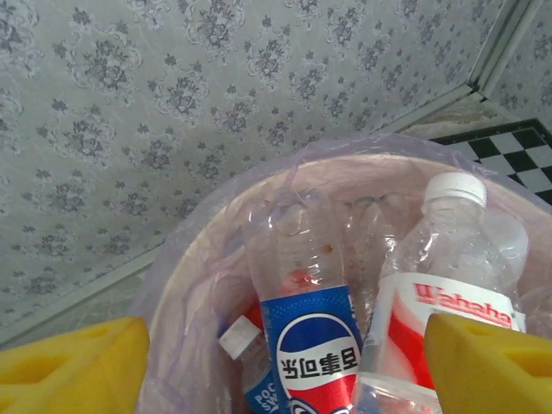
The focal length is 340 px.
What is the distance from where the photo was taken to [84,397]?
6.6 cm

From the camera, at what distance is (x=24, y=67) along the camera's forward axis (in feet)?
0.935

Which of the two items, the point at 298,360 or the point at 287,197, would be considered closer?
the point at 298,360

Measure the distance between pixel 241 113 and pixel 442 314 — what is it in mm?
408

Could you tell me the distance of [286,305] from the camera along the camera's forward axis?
195 millimetres

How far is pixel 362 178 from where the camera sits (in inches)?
8.90

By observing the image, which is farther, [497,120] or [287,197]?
[497,120]

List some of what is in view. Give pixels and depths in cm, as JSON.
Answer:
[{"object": "bag", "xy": [345, 148], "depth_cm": 22.6}, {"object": "white-capped red-label bottle", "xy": [448, 285], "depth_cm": 15.9}, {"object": "blue-label bottle", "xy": [307, 285], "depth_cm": 19.9}]

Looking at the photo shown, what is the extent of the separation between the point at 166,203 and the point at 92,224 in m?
0.102

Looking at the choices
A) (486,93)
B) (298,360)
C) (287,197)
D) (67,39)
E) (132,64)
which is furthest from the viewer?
(486,93)

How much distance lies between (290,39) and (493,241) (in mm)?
324

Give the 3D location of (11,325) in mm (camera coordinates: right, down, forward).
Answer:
(-398, 175, 496)

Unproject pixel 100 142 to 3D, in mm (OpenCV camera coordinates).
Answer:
(-200, -72, 373)

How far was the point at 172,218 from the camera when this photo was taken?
21.00 inches

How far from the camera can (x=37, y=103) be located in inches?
12.22

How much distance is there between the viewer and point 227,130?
18.20 inches

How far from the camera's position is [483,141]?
1.842 feet

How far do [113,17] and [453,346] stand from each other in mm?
347
